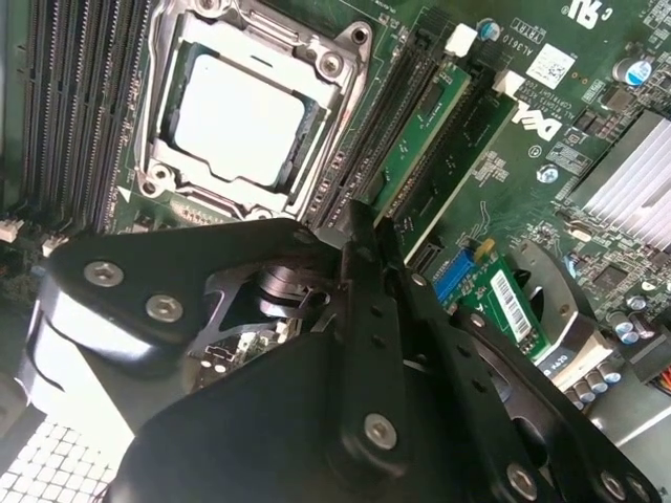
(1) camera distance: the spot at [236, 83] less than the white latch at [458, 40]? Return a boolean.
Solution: False
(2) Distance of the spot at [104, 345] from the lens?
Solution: 6.8cm
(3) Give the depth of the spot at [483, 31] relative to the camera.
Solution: 13.7cm
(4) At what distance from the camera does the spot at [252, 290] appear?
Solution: 11.0cm
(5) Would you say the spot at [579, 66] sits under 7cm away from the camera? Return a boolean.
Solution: False
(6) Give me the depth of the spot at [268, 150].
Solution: 16.5cm
